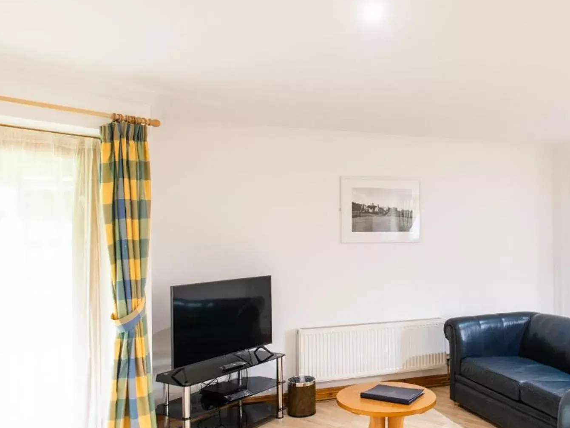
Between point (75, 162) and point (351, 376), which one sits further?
point (351, 376)

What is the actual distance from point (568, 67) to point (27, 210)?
10.6 ft

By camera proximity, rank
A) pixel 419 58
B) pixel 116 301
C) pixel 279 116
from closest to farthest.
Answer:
pixel 419 58 → pixel 116 301 → pixel 279 116

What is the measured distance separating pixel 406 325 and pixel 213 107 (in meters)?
2.61

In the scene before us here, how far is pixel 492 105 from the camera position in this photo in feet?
11.3

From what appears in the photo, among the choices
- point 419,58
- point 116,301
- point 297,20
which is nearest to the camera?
point 297,20

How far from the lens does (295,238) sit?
4.39 meters

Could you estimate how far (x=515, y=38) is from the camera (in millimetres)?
2216

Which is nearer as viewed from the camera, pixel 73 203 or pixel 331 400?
pixel 73 203

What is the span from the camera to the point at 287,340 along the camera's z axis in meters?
4.32

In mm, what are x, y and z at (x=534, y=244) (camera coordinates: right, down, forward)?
(2735, 332, 4963)

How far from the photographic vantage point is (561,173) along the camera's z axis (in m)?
4.89

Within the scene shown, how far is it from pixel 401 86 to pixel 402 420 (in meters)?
2.11

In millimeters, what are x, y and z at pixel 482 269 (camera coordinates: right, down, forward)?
(2095, 586, 4832)

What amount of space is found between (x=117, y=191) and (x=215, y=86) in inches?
35.2

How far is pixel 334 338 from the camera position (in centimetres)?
428

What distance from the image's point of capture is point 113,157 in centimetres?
313

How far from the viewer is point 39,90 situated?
298 cm

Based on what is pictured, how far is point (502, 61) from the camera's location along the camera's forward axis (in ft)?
8.26

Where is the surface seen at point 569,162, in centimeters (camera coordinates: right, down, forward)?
(300, -54, 478)

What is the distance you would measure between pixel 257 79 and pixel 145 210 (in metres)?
1.09

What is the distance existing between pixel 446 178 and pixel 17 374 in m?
3.91

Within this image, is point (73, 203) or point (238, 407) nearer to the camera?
point (73, 203)
